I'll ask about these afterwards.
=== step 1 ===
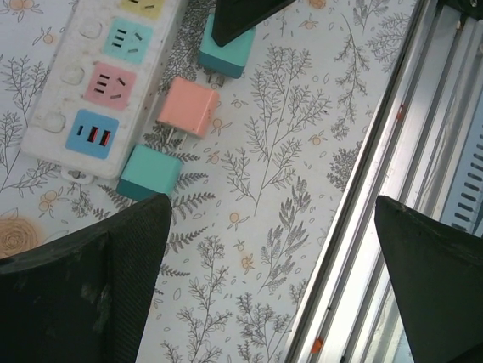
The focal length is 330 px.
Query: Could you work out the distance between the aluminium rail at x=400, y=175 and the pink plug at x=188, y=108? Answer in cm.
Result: 21.6 cm
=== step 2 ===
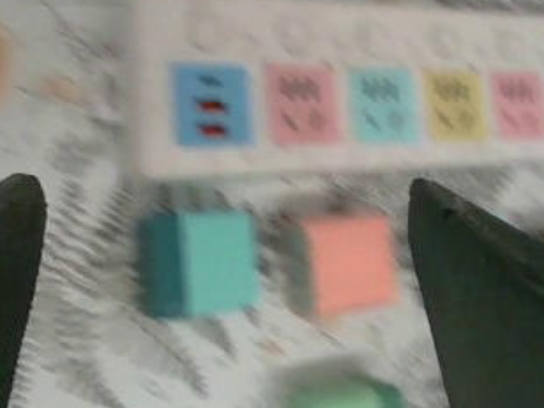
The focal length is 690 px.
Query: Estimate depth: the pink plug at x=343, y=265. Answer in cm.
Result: 29.7 cm
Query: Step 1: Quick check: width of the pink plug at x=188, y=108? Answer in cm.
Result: 4.2 cm
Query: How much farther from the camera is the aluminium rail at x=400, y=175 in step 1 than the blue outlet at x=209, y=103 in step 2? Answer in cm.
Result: 5.2 cm
